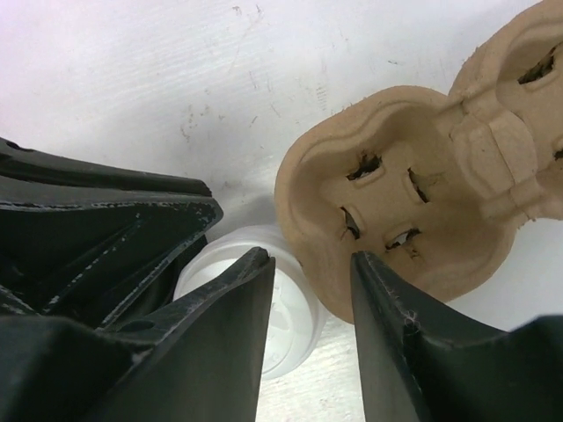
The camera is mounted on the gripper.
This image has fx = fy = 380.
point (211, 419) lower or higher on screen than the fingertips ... Lower.
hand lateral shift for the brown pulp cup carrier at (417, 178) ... Right: 5.8 centimeters.
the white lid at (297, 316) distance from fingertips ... 7.2 centimeters.
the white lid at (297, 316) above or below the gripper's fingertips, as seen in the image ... Below.
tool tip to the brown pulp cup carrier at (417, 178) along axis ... 6.7 centimeters.
